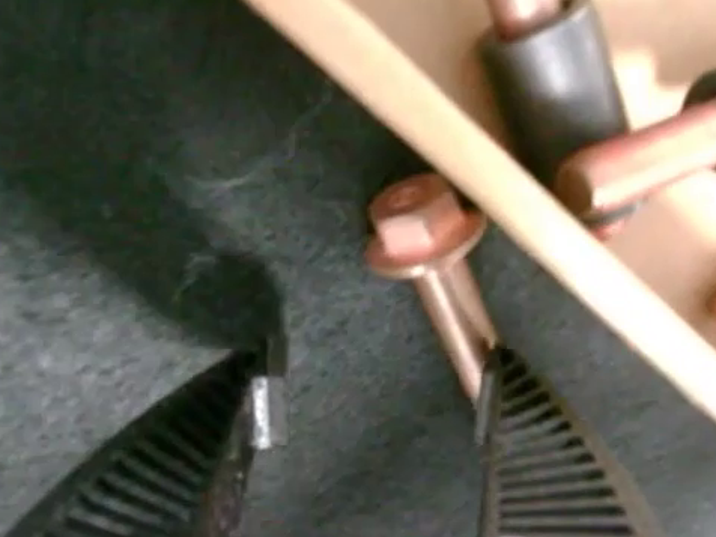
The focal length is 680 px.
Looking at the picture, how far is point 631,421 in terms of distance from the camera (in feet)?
0.469

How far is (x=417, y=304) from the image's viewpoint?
12.4cm

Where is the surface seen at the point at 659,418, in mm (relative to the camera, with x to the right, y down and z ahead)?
(63, 31, 144)

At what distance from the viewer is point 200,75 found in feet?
0.338

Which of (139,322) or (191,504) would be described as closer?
(191,504)

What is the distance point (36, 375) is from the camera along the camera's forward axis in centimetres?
11.2

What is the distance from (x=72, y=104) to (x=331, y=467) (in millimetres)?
79

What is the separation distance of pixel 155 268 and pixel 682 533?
13.1 centimetres

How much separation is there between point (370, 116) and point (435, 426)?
61mm

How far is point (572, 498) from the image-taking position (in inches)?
3.49

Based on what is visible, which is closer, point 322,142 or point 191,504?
point 191,504

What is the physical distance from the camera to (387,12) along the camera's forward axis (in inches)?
4.14

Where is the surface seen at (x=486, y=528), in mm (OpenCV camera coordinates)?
(16, 32, 85)

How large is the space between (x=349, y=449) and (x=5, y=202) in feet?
0.244

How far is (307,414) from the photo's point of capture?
0.413ft

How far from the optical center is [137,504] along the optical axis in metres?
0.087

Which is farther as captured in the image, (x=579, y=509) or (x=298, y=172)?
(x=298, y=172)

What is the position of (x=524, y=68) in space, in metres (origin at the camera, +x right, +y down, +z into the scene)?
(0.023, -0.028, 0.095)

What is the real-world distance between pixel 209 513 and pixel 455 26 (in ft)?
0.267

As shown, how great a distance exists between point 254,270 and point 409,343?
3.2 centimetres

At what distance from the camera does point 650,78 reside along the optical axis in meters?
0.111
